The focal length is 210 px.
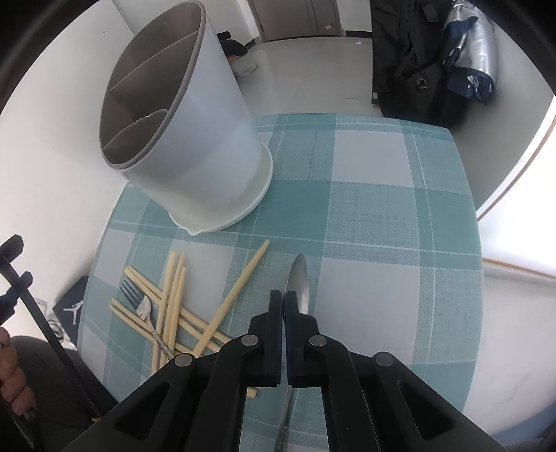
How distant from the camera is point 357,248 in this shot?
15.4 centimetres

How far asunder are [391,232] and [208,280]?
0.504 feet

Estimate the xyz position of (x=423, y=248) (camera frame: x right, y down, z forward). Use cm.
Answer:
(10.7, 0.6, 14.0)

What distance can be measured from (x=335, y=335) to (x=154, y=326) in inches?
6.25

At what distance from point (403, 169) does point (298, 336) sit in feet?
0.574

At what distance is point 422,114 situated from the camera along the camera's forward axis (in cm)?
27.9

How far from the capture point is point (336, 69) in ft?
3.318

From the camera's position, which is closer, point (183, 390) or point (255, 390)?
point (183, 390)

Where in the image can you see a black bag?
(417, 59)

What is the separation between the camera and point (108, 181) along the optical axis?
0.926 ft

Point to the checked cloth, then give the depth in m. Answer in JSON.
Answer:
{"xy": [375, 209], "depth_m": 0.163}

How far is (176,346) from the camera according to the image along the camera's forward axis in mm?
148

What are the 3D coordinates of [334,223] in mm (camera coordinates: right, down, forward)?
(40, -14, 167)

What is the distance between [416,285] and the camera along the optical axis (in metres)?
0.132

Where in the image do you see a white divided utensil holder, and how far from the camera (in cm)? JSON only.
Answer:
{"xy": [181, 139], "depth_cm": 10.1}

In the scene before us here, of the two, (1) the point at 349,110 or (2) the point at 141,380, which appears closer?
(2) the point at 141,380

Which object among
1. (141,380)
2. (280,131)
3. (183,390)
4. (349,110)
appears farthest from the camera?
(349,110)

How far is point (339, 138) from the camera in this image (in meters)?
0.203

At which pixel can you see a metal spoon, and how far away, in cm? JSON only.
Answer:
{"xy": [300, 278], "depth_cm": 13.4}

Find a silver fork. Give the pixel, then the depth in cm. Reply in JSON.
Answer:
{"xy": [144, 309], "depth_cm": 16.9}

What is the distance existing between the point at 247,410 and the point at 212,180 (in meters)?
0.170

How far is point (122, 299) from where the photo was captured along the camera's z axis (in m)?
0.182
